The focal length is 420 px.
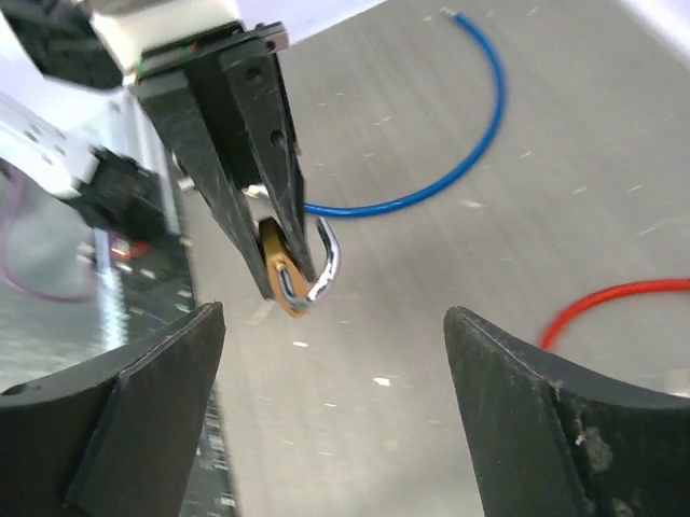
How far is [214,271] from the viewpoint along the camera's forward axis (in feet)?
1.887

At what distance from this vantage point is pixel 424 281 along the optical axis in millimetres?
497

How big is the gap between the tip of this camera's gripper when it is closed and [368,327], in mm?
348

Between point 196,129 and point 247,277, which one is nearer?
point 196,129

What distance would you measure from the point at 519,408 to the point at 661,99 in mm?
605

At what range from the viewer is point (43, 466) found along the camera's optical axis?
0.061m

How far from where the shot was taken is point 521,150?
537mm

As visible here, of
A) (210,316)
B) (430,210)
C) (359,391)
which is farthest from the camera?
(430,210)

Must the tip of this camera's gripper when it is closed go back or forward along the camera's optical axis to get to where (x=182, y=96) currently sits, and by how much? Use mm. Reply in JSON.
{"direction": "forward", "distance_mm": 36}

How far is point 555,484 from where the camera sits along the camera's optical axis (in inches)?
2.96

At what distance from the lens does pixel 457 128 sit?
573 millimetres

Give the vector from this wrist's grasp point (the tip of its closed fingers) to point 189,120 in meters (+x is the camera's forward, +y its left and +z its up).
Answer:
(0.044, 0.067, 0.084)

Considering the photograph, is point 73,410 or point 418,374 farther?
point 418,374

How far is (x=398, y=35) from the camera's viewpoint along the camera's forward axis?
67.4 centimetres

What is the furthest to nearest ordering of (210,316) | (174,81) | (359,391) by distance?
(359,391)
(174,81)
(210,316)

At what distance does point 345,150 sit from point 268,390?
342 mm

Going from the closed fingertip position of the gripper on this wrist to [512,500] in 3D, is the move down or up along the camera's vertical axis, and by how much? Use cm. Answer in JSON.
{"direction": "down", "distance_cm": 3.5}

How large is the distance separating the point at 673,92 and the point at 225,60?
0.582 meters

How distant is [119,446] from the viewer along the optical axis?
0.081m

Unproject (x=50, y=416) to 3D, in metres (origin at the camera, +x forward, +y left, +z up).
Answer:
(0.062, 0.043, -0.023)

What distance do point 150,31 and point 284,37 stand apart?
0.059 m

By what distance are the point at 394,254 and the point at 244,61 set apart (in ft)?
1.183

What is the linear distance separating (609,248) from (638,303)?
66 millimetres

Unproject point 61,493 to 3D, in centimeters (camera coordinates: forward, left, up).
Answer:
(6.8, 4.5, -3.7)

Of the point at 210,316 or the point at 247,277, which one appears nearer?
the point at 210,316

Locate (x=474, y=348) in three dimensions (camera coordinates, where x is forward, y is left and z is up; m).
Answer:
(0.119, -0.038, -0.024)

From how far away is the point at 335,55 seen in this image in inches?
27.17
